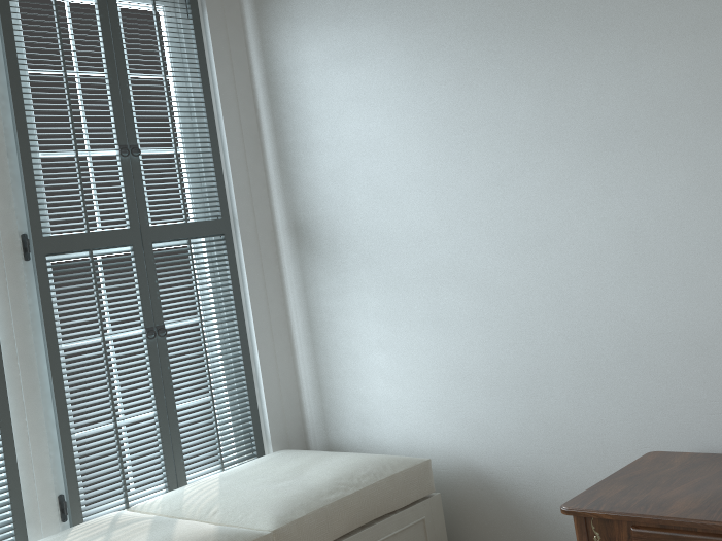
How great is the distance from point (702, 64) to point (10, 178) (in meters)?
2.21

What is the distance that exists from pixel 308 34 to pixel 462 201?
0.97m

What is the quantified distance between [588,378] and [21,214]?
1.95 meters

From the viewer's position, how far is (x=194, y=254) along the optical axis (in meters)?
3.50

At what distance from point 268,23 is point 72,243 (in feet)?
4.13

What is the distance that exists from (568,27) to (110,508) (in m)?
2.19

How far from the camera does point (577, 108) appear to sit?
9.35ft

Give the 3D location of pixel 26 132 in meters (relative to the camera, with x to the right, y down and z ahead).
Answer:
(-1.13, -0.46, 3.02)

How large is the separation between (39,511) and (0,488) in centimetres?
15

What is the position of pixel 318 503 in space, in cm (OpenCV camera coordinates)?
(-13, 72, 286)

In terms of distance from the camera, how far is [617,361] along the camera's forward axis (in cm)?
287

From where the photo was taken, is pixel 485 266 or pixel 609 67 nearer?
pixel 609 67

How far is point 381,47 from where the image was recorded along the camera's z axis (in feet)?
10.9

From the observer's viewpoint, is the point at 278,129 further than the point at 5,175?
Yes

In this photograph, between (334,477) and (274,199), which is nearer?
(334,477)

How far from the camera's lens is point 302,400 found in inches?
151

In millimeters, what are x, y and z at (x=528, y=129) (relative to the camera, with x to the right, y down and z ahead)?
(546, -460, 2972)

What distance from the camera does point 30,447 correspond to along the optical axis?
3.00 m

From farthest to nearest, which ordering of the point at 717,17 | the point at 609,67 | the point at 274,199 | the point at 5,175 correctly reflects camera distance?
the point at 274,199 > the point at 5,175 > the point at 609,67 > the point at 717,17

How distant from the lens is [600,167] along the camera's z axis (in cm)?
282

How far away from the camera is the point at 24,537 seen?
2901 millimetres

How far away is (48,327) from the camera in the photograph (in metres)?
3.02

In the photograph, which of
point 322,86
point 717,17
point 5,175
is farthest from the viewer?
point 322,86
